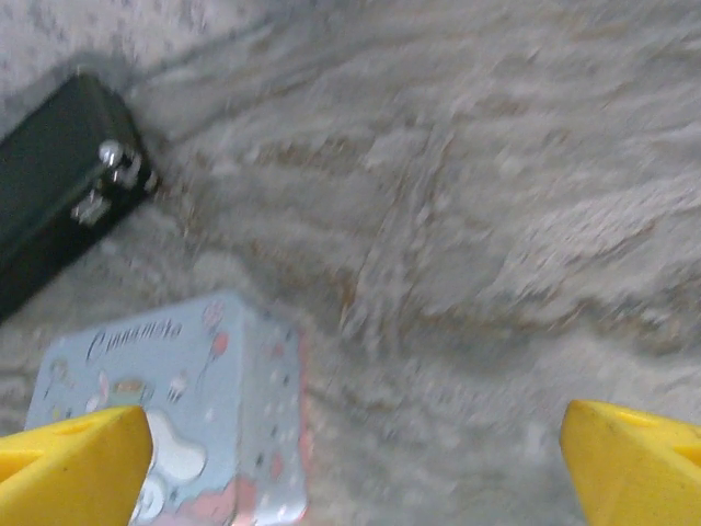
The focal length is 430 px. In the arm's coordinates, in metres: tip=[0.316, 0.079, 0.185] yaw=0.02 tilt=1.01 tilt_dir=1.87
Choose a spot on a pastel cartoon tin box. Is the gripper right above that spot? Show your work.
Pastel cartoon tin box: at (210, 364)
Spot straight below the gripper: (487, 466)
Offset right in the image: about -0.128 m
Offset up in the image: about 0.053 m
Image right, in the arm's axes = (cos(yaw), sin(yaw)) = (cos(0.02), sin(0.02)) = (1.000, 0.020)
Image up, in the arm's axes = (-sin(yaw), cos(yaw)) = (-0.020, 1.000)
Move = offset right * image right + offset up * image up = -0.128 * (1.000, 0.020) + 0.053 * (-0.020, 1.000) = (-0.129, 0.050) m
Goal = tip + move = (0.316, 0.079) + (-0.129, 0.050) = (0.187, 0.129) m
Distance to move = sqrt((-0.129)^2 + 0.050^2) = 0.138 m
Lined up (within 0.02 m)? 0.138 >= 0.02, so no
